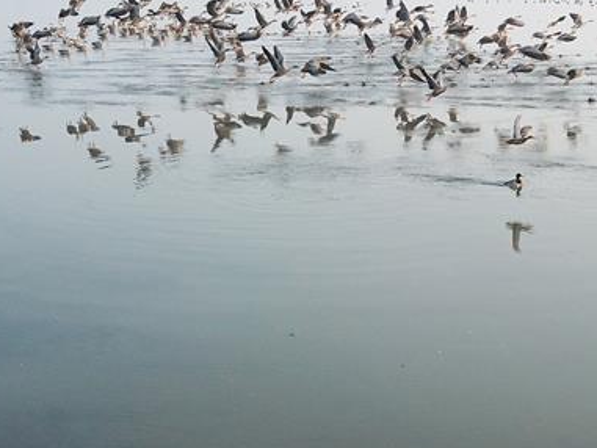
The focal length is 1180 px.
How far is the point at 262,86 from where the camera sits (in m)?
25.2

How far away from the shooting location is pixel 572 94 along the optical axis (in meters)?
23.1

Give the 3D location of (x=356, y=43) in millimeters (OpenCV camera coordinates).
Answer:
(1696, -5281, 34402)

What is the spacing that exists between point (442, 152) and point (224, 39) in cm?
1401

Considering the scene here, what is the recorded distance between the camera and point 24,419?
8.80 metres

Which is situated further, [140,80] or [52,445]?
[140,80]

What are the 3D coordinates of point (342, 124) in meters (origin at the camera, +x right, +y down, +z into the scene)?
(0.76, -1.72, 20.35)

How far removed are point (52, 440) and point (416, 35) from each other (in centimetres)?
2127

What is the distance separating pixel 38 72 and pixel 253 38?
5225 mm

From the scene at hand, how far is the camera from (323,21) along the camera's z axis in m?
39.0

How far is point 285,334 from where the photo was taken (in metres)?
10.2

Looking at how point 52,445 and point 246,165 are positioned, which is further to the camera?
point 246,165

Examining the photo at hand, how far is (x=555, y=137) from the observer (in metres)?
18.5

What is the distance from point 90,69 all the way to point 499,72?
9.94m

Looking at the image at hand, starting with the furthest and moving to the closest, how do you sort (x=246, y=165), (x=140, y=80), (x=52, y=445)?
(x=140, y=80)
(x=246, y=165)
(x=52, y=445)

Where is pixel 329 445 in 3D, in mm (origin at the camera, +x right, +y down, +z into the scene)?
(221, 1541, 8254)

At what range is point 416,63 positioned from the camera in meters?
28.5

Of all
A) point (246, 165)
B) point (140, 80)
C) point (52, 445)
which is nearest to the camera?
point (52, 445)

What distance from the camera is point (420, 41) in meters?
29.2

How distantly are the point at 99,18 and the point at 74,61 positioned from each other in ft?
11.4

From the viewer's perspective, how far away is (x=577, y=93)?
76.5 feet

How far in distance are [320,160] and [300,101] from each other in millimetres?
6115
